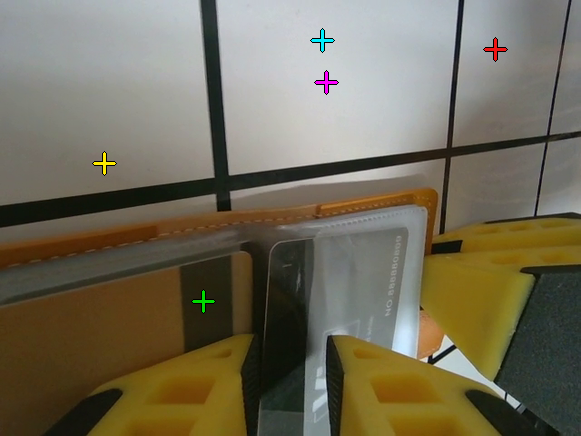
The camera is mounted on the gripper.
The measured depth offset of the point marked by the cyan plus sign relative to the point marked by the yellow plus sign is 1.0 in.
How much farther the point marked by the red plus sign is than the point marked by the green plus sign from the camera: 2.7 in.
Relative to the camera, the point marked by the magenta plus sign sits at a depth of 4.0 in.
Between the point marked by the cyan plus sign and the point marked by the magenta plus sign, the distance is 0.4 in.
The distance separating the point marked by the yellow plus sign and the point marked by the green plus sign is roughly 1.4 in.
